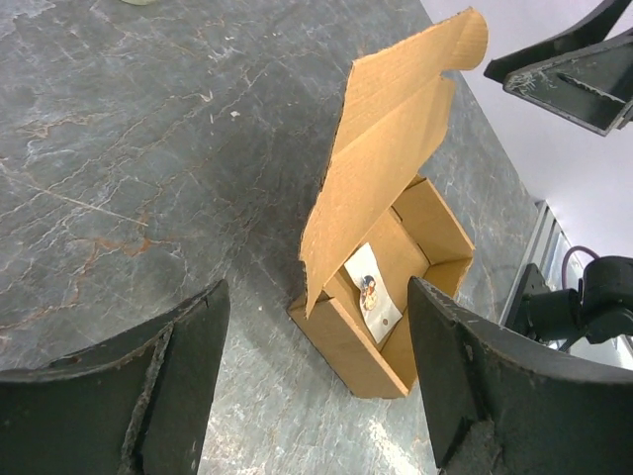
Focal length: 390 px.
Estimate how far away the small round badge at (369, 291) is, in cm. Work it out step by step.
Physical size ≈ 3.0 cm
Edge pixels: (369, 275), (369, 310)
Size in pixels = 310 - 275 = 35 px
Depth = focal length * physical size / size in pixels = 390 * 3.0 / 35 = 33.4 cm
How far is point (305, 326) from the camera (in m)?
0.28
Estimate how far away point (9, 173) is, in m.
0.20
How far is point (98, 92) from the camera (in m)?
0.24
